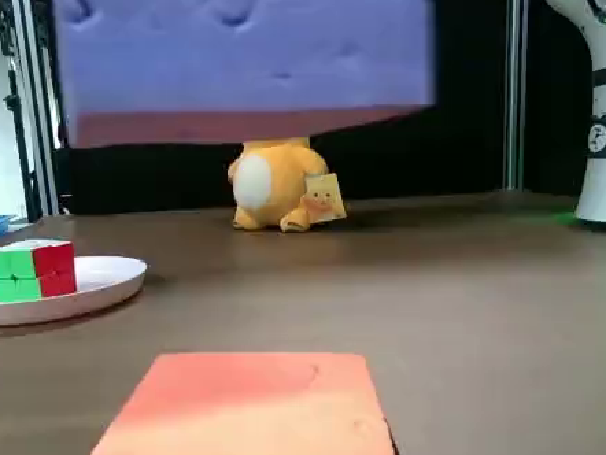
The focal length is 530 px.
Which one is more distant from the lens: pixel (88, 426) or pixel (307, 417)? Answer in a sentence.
Given pixel (88, 426) and pixel (307, 417), the farther one from the lens is pixel (88, 426).
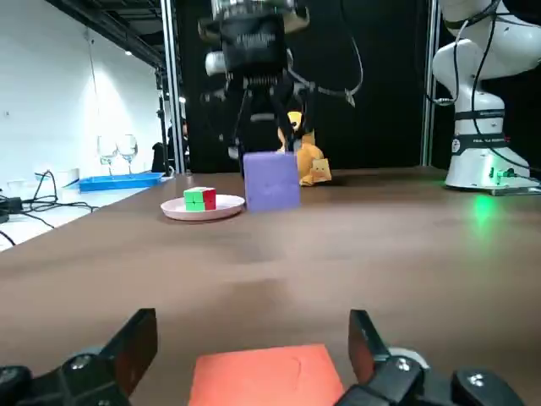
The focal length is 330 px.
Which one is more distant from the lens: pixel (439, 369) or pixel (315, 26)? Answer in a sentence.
Given pixel (439, 369) and pixel (315, 26), the farther one from the lens is pixel (315, 26).
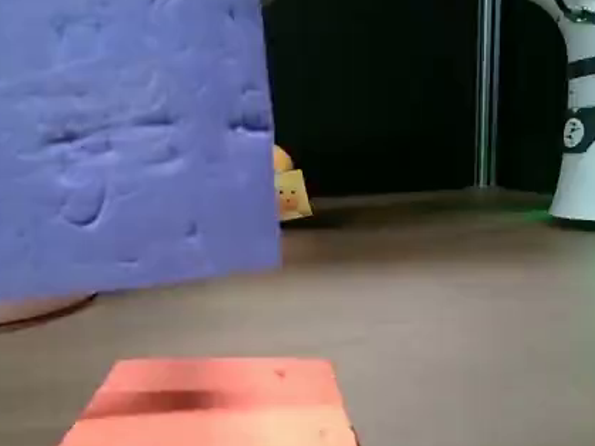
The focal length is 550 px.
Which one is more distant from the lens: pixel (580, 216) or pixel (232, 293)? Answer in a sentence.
Given pixel (580, 216) and pixel (232, 293), the farther one from the lens is pixel (580, 216).
